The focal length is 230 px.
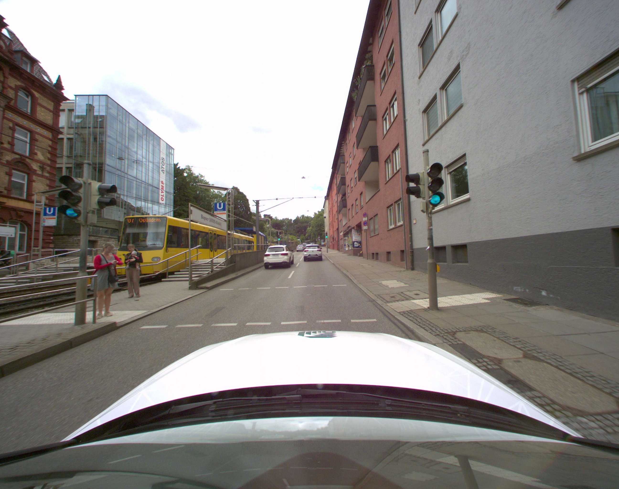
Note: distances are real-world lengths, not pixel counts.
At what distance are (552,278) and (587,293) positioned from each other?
571mm

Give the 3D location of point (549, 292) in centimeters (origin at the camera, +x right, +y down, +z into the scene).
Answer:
(449, 93, 441)

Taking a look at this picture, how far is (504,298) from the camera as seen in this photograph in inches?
202

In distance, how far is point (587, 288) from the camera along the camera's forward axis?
3.82m

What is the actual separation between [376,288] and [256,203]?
50.1 ft

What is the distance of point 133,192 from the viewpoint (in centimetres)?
3165

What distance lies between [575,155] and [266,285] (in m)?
9.00

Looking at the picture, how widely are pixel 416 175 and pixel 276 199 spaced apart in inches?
648

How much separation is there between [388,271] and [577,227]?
23.0ft

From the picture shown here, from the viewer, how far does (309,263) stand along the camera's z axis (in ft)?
64.1

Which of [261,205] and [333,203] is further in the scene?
[333,203]

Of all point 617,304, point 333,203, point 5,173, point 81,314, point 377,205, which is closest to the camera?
point 617,304

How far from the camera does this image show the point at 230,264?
43.7 feet

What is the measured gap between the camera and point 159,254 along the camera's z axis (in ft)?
38.8

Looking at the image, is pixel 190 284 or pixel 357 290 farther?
pixel 190 284

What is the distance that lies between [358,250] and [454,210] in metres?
17.6

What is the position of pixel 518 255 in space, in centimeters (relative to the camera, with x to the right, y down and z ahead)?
(451, 28, 510)

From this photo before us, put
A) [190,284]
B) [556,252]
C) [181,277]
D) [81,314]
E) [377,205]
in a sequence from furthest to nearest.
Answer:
1. [377,205]
2. [181,277]
3. [190,284]
4. [81,314]
5. [556,252]

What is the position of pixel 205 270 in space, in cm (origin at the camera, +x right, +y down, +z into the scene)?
(-573, 141, 1229)

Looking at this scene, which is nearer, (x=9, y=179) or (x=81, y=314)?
(x=81, y=314)

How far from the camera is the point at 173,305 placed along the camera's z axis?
638 cm

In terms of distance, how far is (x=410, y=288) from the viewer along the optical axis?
7.08 m

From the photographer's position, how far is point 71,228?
1050 inches
